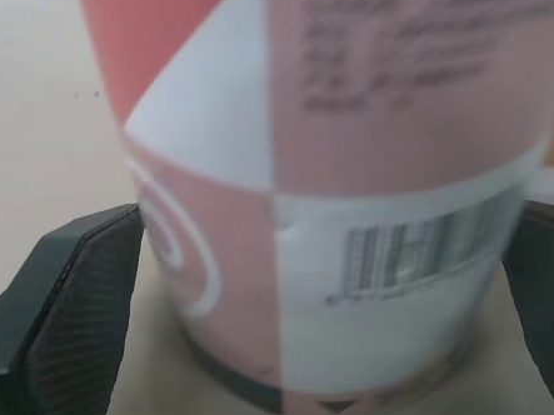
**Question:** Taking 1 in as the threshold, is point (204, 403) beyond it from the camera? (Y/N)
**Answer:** Y

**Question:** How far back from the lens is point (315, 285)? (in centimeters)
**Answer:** Looks like 6.1 cm.

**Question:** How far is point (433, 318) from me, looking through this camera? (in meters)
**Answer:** 0.070 m from the camera.

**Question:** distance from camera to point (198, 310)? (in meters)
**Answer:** 0.076 m.

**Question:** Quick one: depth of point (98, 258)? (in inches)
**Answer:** 2.9 in from the camera.

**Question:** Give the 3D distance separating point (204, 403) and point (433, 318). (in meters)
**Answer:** It comes to 0.044 m.

